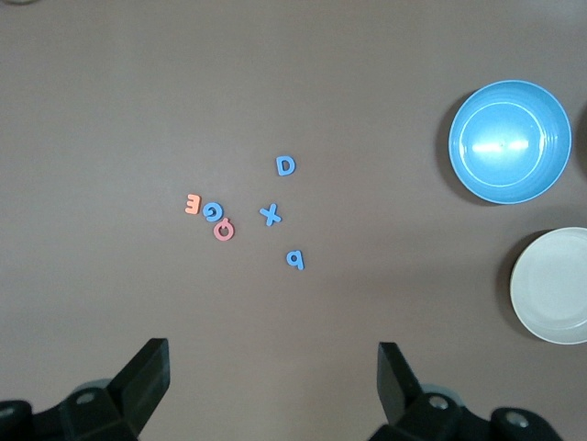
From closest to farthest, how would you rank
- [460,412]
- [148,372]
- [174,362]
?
[460,412] < [148,372] < [174,362]

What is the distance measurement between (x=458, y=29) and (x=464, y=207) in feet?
0.964

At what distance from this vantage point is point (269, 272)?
61.4 centimetres

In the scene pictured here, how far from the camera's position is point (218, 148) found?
60.1cm

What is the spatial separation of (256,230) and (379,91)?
311mm

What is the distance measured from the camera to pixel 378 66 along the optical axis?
58.9 cm

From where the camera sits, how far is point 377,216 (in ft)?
1.987

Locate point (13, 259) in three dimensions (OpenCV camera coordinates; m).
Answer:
(-0.496, 0.061, 0.617)

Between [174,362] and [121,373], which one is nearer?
[121,373]

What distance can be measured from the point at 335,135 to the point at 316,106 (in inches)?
2.27

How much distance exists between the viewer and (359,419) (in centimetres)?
63.1

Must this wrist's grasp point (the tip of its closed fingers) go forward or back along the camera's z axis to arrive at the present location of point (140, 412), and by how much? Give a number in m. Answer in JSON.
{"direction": "back", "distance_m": 0.040}

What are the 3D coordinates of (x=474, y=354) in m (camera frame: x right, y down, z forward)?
(0.313, 0.228, 0.620)

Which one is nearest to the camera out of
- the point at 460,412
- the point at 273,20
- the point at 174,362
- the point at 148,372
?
the point at 460,412

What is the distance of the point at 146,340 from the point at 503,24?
31.89 inches

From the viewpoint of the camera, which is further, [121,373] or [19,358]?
[19,358]

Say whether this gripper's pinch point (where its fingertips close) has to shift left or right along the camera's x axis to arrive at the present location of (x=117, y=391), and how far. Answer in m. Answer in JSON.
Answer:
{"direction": "left", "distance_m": 0.047}

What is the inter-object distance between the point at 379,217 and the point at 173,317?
0.397 metres

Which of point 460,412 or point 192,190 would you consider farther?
point 192,190

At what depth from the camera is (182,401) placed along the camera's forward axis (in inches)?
24.91

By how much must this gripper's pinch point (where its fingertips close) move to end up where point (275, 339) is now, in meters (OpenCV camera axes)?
(-0.026, 0.139, 0.458)

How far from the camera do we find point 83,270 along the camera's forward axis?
24.31 inches

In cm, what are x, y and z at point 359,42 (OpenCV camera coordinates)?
(10.4, -30.1, 58.7)

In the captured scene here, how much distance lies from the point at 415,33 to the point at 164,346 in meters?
0.624

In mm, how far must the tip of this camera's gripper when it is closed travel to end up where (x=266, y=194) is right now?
457

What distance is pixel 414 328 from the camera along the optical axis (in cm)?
61.8

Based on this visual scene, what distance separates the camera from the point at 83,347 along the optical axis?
0.627m
